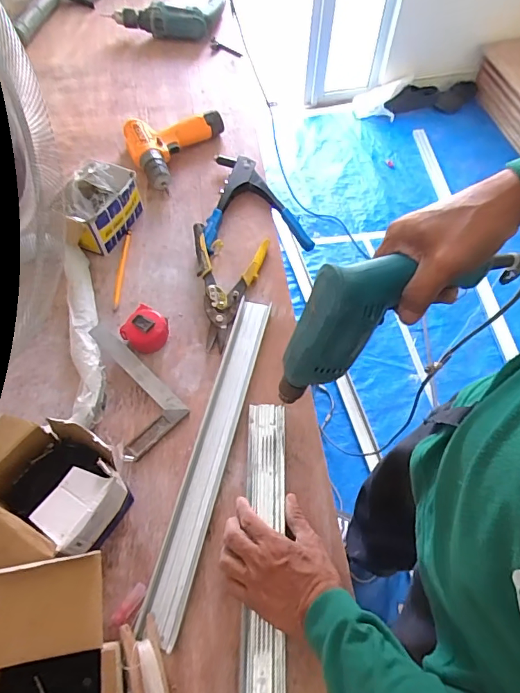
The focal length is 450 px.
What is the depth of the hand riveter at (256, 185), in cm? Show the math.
Opposite edges: (205, 244), (314, 245)
Physical span ≈ 20.9 cm
Span in pixels = √((314 − 205)² + (245 − 244)²) = 109 px
Distance = focal length × physical span / span in pixels = 450 × 20.9 / 109 = 86.3 cm
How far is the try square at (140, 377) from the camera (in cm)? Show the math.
Opposite edges: (90, 330), (176, 425)
Physical span ≈ 18.7 cm
Span in pixels = √((176 − 90)² + (425 − 330)²) = 128 px
Distance = focal length × physical span / span in pixels = 450 × 18.7 / 128 = 65.7 cm
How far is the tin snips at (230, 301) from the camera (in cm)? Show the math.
Opposite edges: (198, 223), (220, 352)
Physical span ≈ 21.8 cm
Span in pixels = √((220 − 198)² + (352 − 223)²) = 131 px
Distance = focal length × physical span / span in pixels = 450 × 21.8 / 131 = 74.9 cm
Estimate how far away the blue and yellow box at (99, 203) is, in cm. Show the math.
Opposite edges: (104, 162), (104, 256)
Physical span ≈ 16.5 cm
Span in pixels = 256 − 162 = 94 px
Distance = focal length × physical span / span in pixels = 450 × 16.5 / 94 = 79.0 cm
